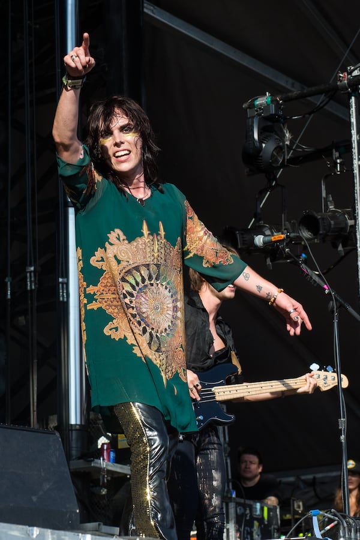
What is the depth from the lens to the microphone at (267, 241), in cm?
1063.3
